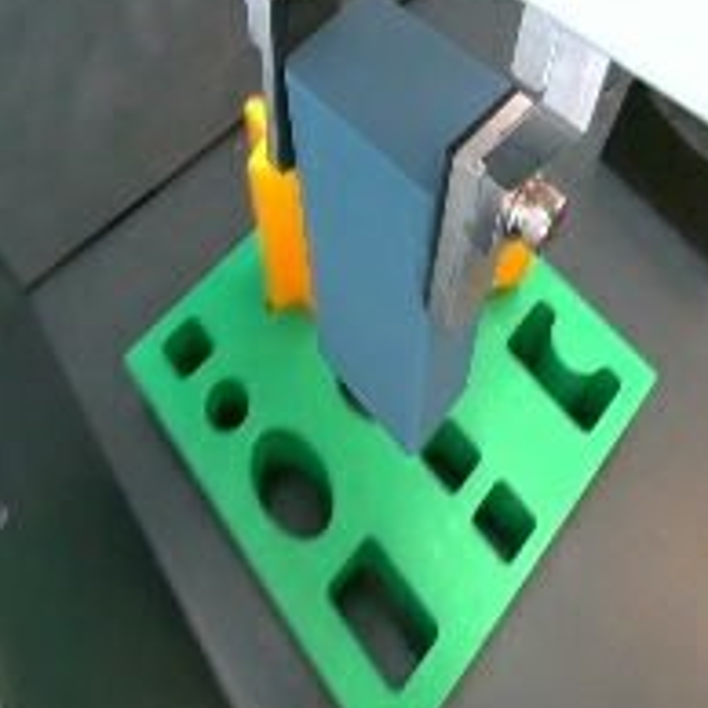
Farther one, the spot at pixel (104, 293) or the spot at pixel (428, 1)?
[A] the spot at pixel (428, 1) [B] the spot at pixel (104, 293)
Answer:
[A]
Answer this for the image: the spot at pixel (209, 147) closer to the camera than the spot at pixel (16, 217)?
[A] No [B] Yes
Answer:
[A]
Which is closer: the spot at pixel (640, 417), the spot at pixel (31, 614)?
[A] the spot at pixel (640, 417) [B] the spot at pixel (31, 614)
Answer:
[B]
Work out how far the spot at pixel (38, 633) is from the camera's viewpoint.
[A] 48.2 centimetres [B] 22.8 centimetres [C] 10.8 centimetres [D] 101.8 centimetres
Answer:
[B]
Please determine how far apart the spot at pixel (38, 633) and the spot at pixel (16, 217) are.
[A] 26.4 centimetres [B] 52.1 centimetres [C] 102.8 centimetres
Answer:
[A]
